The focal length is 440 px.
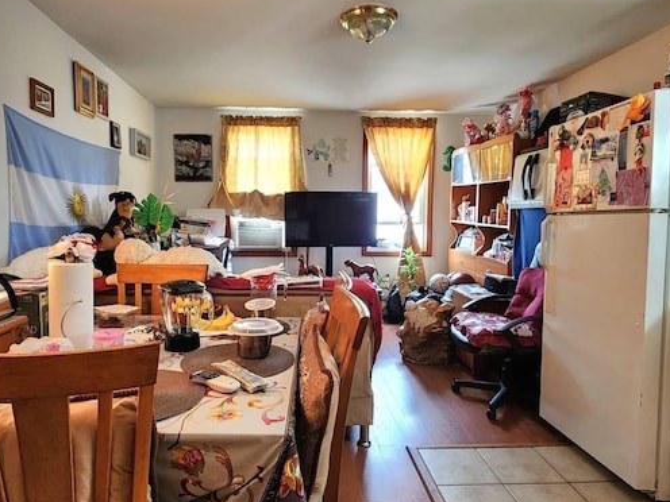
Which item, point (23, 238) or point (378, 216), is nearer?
point (23, 238)

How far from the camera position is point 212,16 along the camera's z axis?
244cm

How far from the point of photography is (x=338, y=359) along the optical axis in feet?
4.23

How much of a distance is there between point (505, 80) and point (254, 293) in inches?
114

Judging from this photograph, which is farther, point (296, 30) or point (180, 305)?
point (296, 30)

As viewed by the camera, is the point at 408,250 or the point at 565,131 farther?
the point at 408,250

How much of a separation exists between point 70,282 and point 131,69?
273 centimetres

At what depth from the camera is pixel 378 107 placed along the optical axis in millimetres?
4782

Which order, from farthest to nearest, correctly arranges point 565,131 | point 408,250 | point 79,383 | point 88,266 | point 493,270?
point 408,250 → point 493,270 → point 565,131 → point 88,266 → point 79,383

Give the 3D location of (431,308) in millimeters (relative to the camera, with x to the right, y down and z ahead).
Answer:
(776, 461, 3644)

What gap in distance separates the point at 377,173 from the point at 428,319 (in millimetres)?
2178

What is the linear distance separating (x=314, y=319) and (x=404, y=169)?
3.84 m

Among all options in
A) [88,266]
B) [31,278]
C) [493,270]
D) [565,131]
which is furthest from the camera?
[493,270]

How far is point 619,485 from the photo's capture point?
2.10 m

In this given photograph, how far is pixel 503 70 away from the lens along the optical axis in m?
3.50

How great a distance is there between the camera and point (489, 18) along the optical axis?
253 cm

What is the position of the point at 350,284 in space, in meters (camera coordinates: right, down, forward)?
(0.08, 0.18, 2.46)

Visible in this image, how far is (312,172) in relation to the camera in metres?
5.05

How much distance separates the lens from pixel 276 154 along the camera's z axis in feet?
16.1

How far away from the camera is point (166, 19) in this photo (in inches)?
97.1

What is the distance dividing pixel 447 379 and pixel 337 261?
7.38ft

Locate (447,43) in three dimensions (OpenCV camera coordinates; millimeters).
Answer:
(739, -1370, 2903)

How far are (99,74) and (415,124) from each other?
10.9 ft
